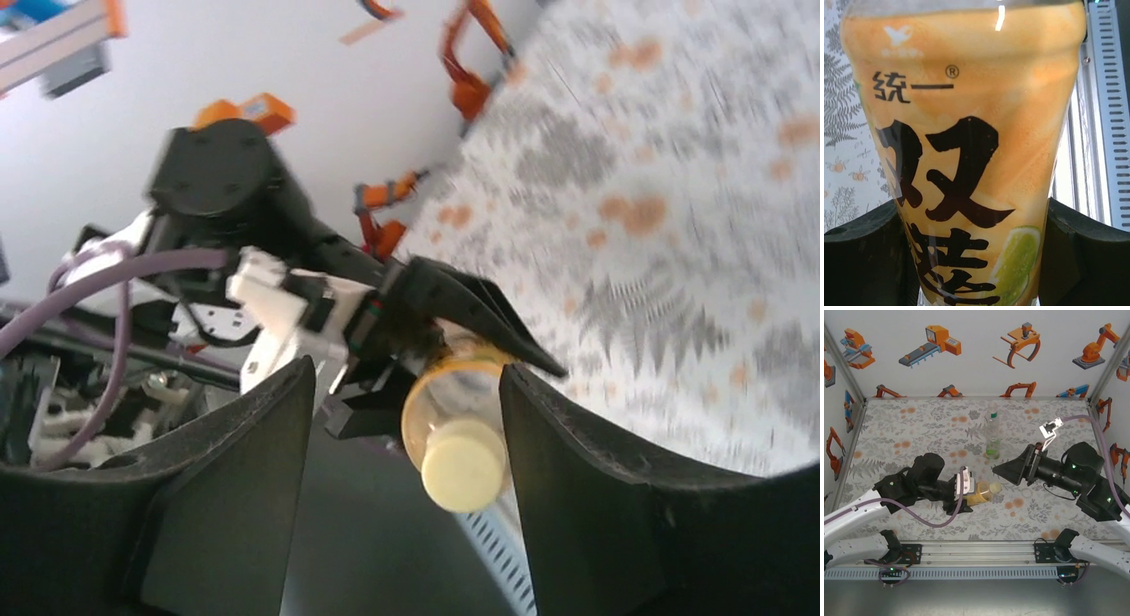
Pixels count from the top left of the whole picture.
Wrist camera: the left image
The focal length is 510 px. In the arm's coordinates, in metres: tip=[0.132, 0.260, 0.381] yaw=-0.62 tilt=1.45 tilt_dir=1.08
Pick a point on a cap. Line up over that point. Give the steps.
Cap: at (455, 465)
Going straight down, the gripper lands at: (767, 506)
Offset right in the picture: about -0.019 m
Offset up in the picture: about -0.018 m (measured in the arm's xy plane; from this camera angle, the point appears above the landing spot)
Picture right, in the arm's axes = (cos(yaw), sin(yaw)) = (cos(-0.62), sin(-0.62)) = (0.814, -0.581)
Picture up, in the arm's axes = (-sin(yaw), cos(yaw)) = (0.581, 0.814)
Move = offset right * picture right + offset up * picture up = -0.019 * (0.814, -0.581) + (-0.018) * (0.581, 0.814) = (-0.026, -0.004) m
Target = tip + move = (0.132, 0.260) + (-0.026, -0.004) = (0.106, 0.256) m
Distance to move = sqrt((-0.026)^2 + (-0.004)^2) = 0.026 m
Lined up before the move (within 0.02 m)? 0.026 >= 0.02, so no
